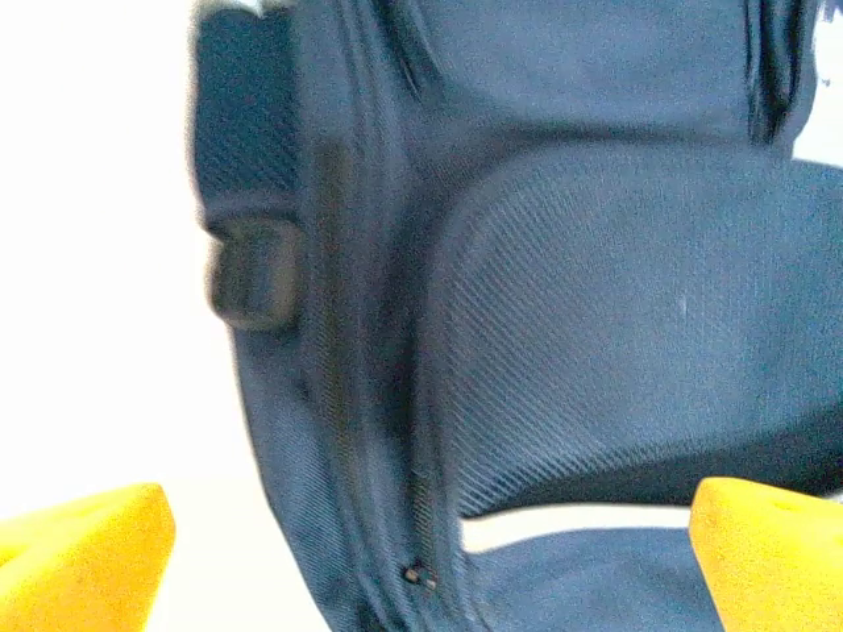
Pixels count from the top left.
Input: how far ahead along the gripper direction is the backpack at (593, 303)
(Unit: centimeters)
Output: About 8.5 cm, forward only.
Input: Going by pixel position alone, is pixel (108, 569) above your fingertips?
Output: No.
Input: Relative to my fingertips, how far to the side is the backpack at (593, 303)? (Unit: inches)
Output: Looks like 2.1 in right.
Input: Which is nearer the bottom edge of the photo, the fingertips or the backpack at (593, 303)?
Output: The fingertips are nearer the bottom of the photo than the backpack at (593, 303).
